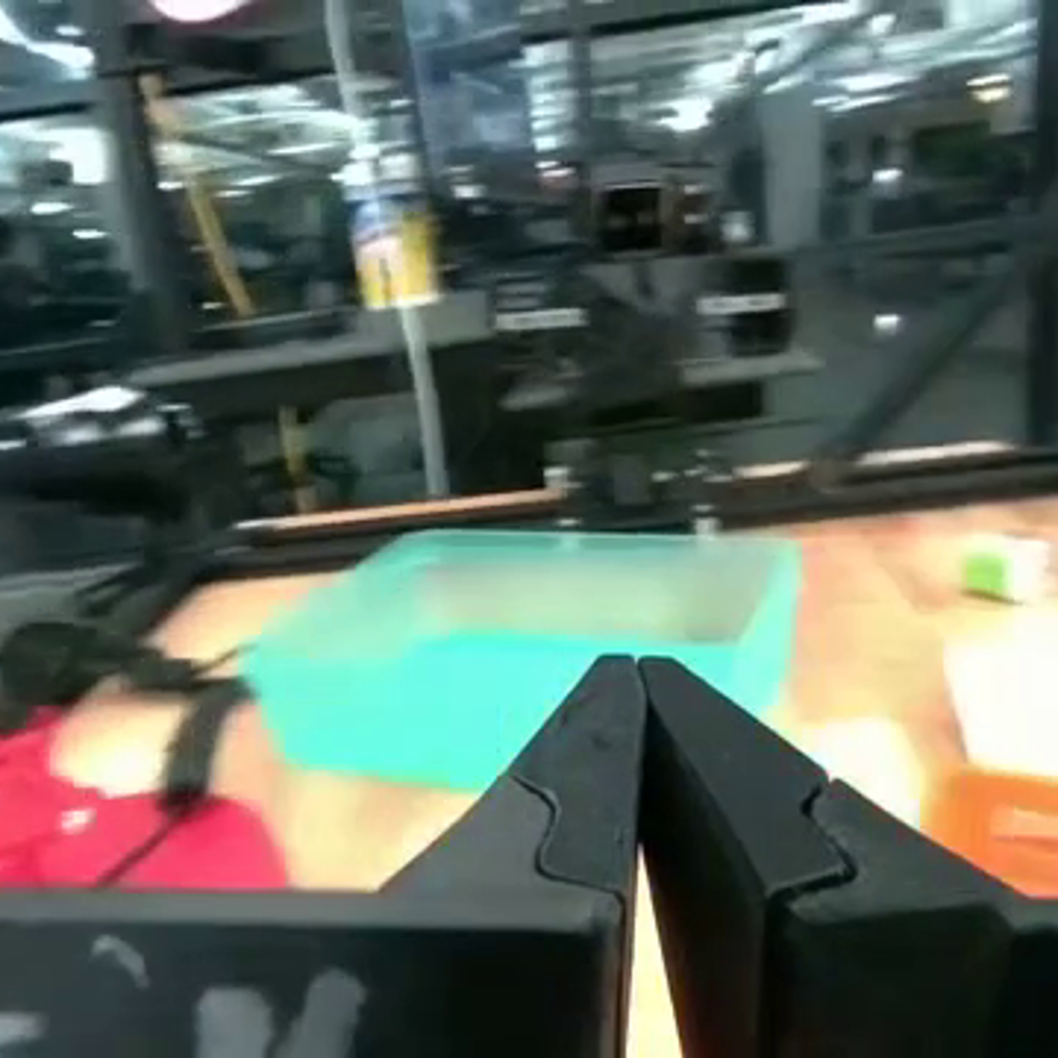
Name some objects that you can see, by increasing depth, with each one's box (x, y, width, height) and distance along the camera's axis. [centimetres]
1. green and white block: [961, 535, 88, 67], 56.2 cm
2. turquoise plastic bin: [244, 532, 558, 259], 59.2 cm

